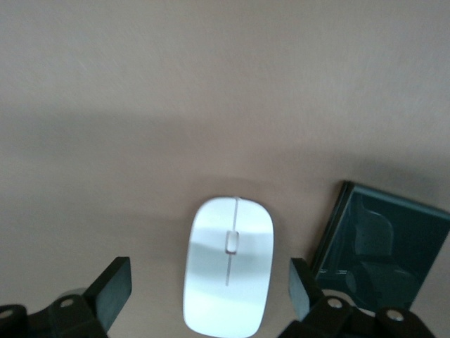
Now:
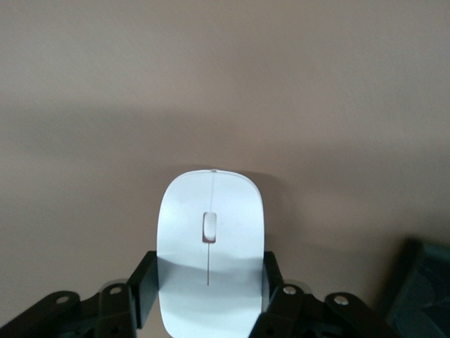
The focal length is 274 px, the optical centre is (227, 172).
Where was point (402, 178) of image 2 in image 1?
[334, 126]
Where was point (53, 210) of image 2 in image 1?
[15, 162]
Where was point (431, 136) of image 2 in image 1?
[357, 86]
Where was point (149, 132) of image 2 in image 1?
[104, 86]
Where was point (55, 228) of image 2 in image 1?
[17, 180]
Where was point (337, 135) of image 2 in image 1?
[275, 86]
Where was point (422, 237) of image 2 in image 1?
[353, 180]
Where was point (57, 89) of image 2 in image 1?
[14, 43]
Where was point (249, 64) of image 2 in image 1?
[194, 21]
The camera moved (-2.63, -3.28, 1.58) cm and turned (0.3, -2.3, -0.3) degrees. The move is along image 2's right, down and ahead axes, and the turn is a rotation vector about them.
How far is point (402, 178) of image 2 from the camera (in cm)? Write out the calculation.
Same point in image 1: (334, 126)
Lens distortion: small
Without the rotation = (334, 126) rotated by (-0.3, 2.3, 0.3) degrees = (347, 127)
Shift in x = 347 - 402 = -55 px
Pixels from centre = 347 - 227 = 120 px
Depth = (focal length · move right - pixels from centre · move ahead) / shift = (274 · (-2.63) - 120 · 1.58) / (-55) = (-720.62 - 189.6) / (-55) = -910.22 / (-55) = 16.5 cm
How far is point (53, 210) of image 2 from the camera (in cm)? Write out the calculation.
Same point in image 1: (15, 162)
Lens distortion: small
Without the rotation = (15, 162) rotated by (-0.3, 2.3, 0.3) degrees = (32, 163)
Shift in y = 163 - 210 = -47 px
Pixels from centre = 163 - 172 = -9 px
Depth = (focal length · move down - pixels from centre · move ahead) / shift = (274 · (-3.28) - (-9) · 1.58) / (-47) = (-898.72 - (-14.22)) / (-47) = -884.5 / (-47) = 18.8 cm
